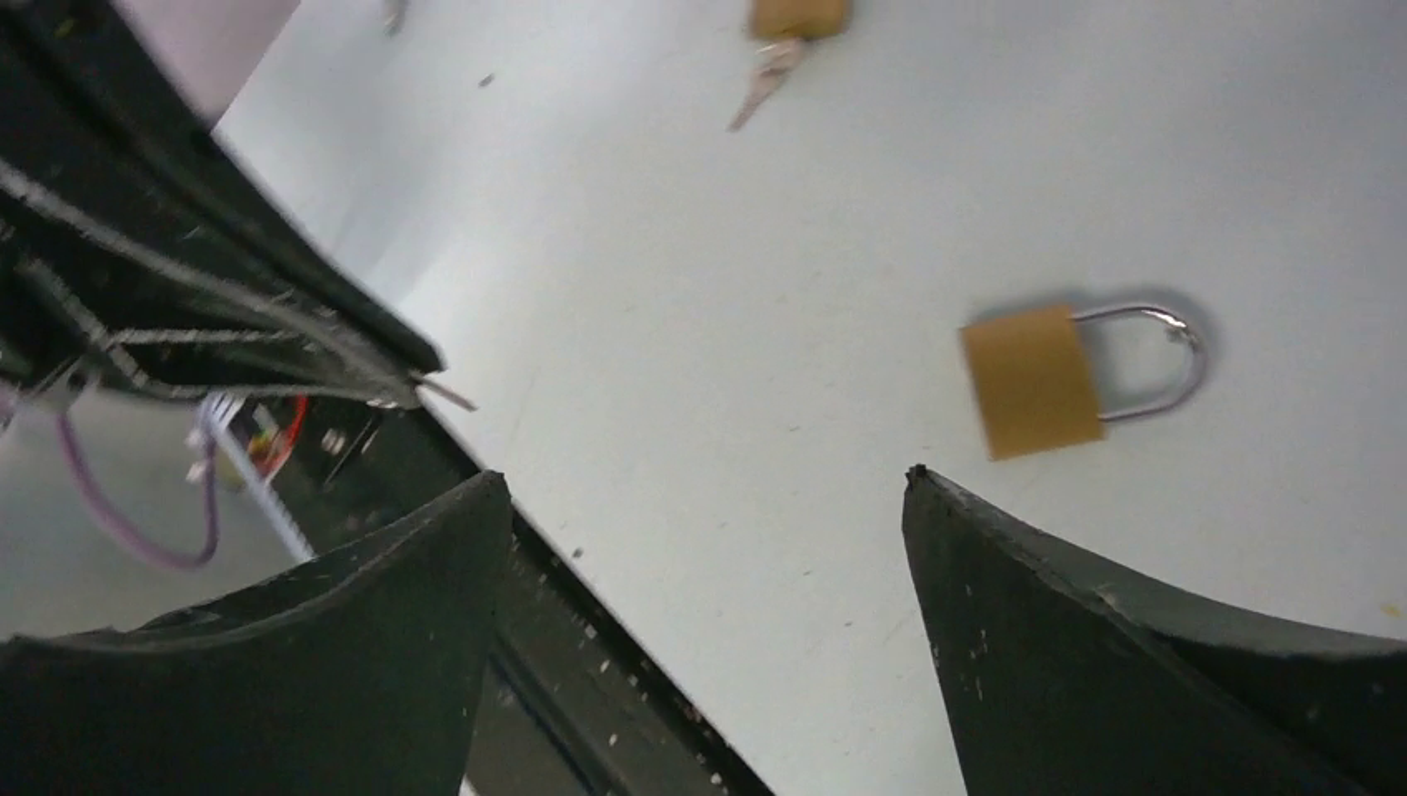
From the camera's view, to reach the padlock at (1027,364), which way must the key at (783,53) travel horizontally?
Right
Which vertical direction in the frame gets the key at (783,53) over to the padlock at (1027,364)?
Down
